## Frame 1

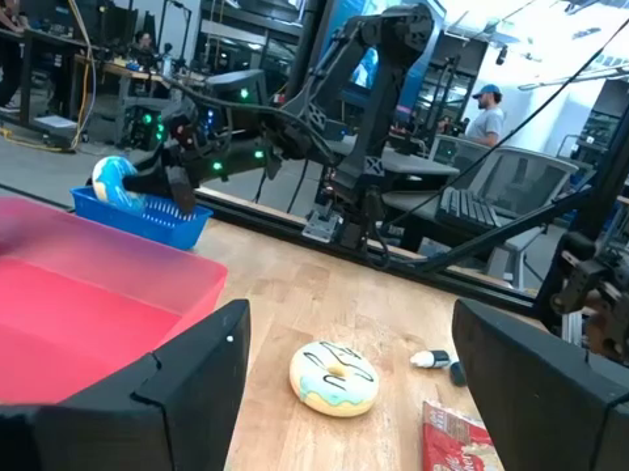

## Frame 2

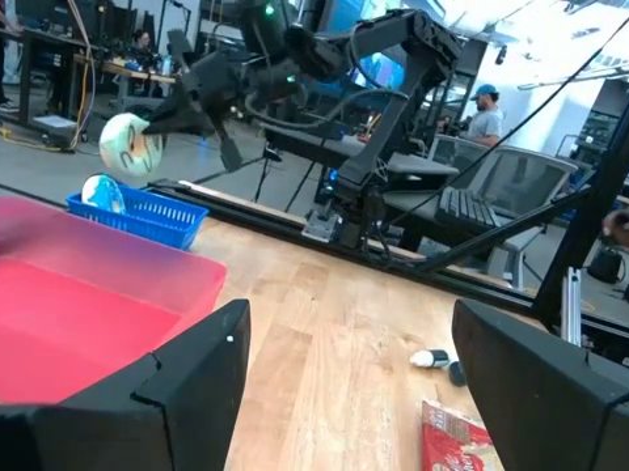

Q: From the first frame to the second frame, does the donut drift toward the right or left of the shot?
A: left
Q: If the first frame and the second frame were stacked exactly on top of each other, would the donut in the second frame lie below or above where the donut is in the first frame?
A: above
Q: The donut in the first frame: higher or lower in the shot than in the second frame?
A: lower
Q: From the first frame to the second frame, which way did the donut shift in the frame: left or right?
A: left
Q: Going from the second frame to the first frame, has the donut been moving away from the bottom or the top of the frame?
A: the top
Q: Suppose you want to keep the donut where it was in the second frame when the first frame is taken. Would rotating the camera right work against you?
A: no
